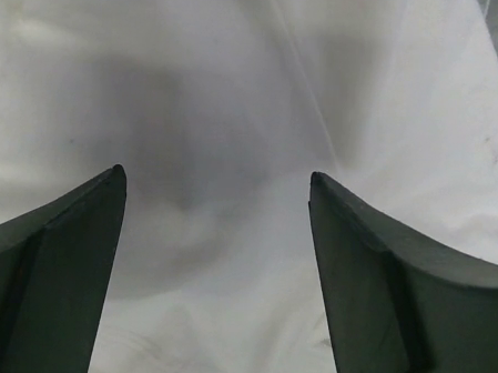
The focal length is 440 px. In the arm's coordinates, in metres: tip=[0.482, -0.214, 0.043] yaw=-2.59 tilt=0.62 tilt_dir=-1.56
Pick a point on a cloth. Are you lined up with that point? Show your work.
Cloth: pixel (229, 28)
Going straight down, the gripper lands at: (197, 151)
Error right in the picture ≈ 0.013 m
Error up in the picture ≈ 0.047 m
Picture right, in the arm's axes = (cos(yaw), sin(yaw)) = (cos(-2.59), sin(-2.59)) = (-0.852, -0.524)
Picture up, in the arm's axes = (-sin(yaw), cos(yaw)) = (0.524, -0.852)
Move = error right × picture right + error up × picture up = 0.013 × (-0.852, -0.524) + 0.047 × (0.524, -0.852) = (0.014, -0.047) m
New position = tip + move = (0.482, -0.214) + (0.014, -0.047) = (0.496, -0.261) m
Length of the move = √(0.014² + (-0.047)²) = 0.049 m
Lined up (within 0.02 m)? 0.049 ≥ 0.02, so no
